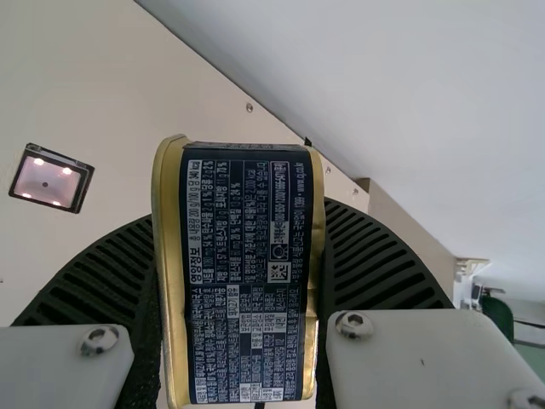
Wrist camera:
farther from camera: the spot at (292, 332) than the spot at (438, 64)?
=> no
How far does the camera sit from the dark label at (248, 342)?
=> 0.104m or so.
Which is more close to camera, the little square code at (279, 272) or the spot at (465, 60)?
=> The little square code at (279, 272), it seems.
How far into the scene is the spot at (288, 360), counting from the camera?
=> 0.106m.
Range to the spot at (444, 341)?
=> About 0.064m from the camera.
